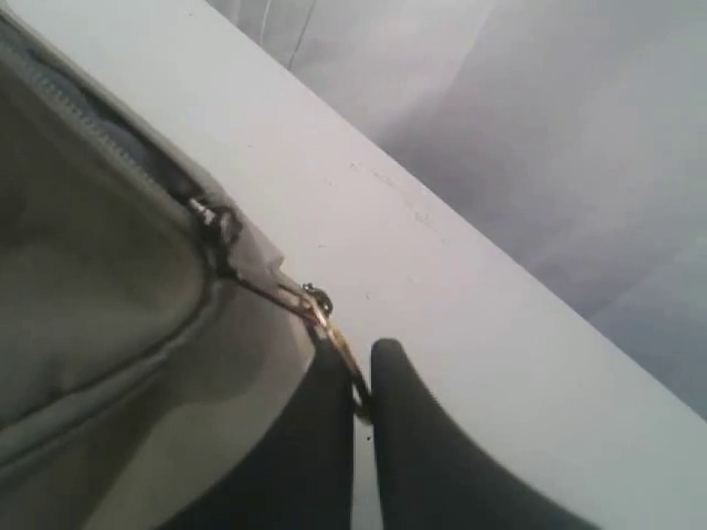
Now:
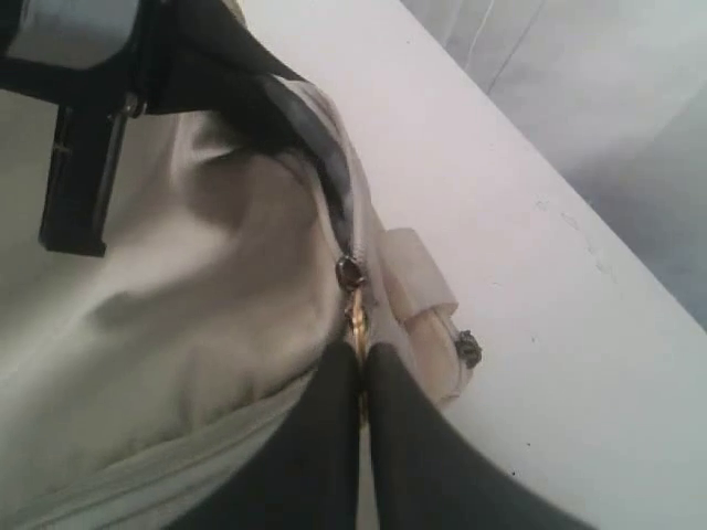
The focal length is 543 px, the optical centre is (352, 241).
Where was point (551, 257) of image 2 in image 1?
[372, 215]
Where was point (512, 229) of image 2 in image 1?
[329, 191]
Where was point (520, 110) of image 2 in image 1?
[322, 87]
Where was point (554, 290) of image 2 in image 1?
[380, 246]
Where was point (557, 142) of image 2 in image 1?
[361, 113]
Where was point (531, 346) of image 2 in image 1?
[367, 302]
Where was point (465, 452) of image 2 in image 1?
on the gripper
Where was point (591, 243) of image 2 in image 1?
[407, 198]
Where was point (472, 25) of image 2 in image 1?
[259, 4]
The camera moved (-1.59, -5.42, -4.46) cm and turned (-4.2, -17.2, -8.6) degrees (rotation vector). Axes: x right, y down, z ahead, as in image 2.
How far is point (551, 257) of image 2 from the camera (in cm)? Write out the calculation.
Same point in image 1: (372, 215)
Lens distortion: small
Without the rotation = (372, 215) rotated by (4.2, 17.2, 8.6) degrees = (550, 188)
Parallax in y = 188 - 257 = -69 px
Pixels from centre = 188 - 241 = -53 px
Depth = (focal length * move down - pixels from centre * move ahead) / parallax = (543 * (-5.42) - (-53) * (-4.46)) / (-69) = (-2943.06 - 236.38) / (-69) = -3179.44 / (-69) = 46.1 cm
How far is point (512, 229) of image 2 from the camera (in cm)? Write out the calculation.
Same point in image 1: (329, 191)
Lens distortion: small
Without the rotation = (329, 191) rotated by (4.2, 17.2, 8.6) degrees = (507, 157)
Parallax in y = 157 - 229 = -72 px
Pixels from centre = 157 - 241 = -84 px
Depth = (focal length * move down - pixels from centre * move ahead) / parallax = (543 * (-5.42) - (-84) * (-4.46)) / (-72) = (-2943.06 - 374.64) / (-72) = -3317.7 / (-72) = 46.1 cm
